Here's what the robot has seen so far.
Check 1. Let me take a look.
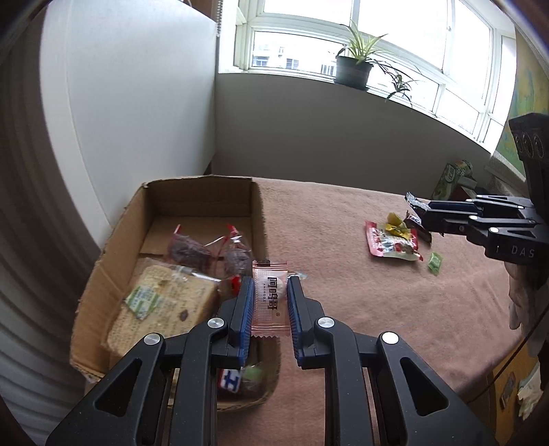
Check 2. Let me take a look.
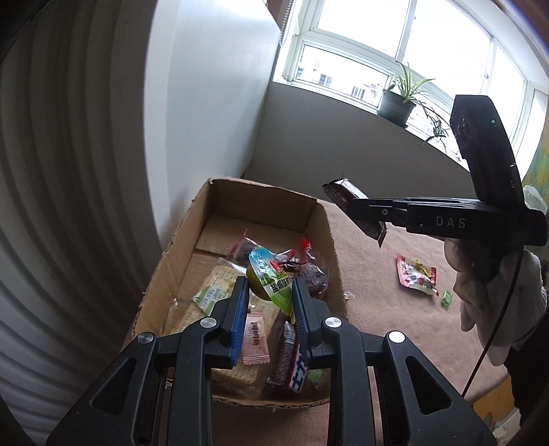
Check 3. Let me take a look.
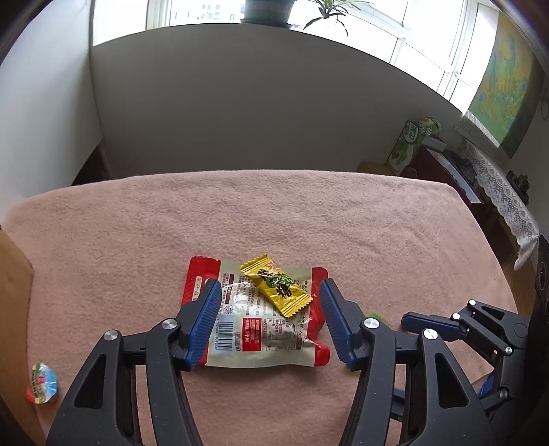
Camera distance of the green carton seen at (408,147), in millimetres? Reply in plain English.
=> Relative to the camera, the green carton seen at (408,147) sits at a depth of 674 mm.
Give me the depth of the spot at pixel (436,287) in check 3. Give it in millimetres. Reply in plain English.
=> The camera sees the spot at pixel (436,287) in check 3 at a depth of 167 mm.
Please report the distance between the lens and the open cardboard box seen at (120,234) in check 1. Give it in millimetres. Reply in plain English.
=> The z-distance from the camera to the open cardboard box seen at (120,234) in check 1 is 195 mm.
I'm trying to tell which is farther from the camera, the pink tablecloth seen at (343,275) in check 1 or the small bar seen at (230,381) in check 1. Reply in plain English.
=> Given the pink tablecloth seen at (343,275) in check 1 and the small bar seen at (230,381) in check 1, the farther one from the lens is the pink tablecloth.
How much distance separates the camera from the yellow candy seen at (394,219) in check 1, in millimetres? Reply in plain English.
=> The z-distance from the camera to the yellow candy seen at (394,219) in check 1 is 315 mm.
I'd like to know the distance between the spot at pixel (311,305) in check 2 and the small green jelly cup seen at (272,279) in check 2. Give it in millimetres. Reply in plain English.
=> A straight line from the spot at pixel (311,305) in check 2 to the small green jelly cup seen at (272,279) in check 2 would be 28 mm long.
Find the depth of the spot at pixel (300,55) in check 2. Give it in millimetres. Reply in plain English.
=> The spot at pixel (300,55) in check 2 appears at a camera distance of 1042 mm.
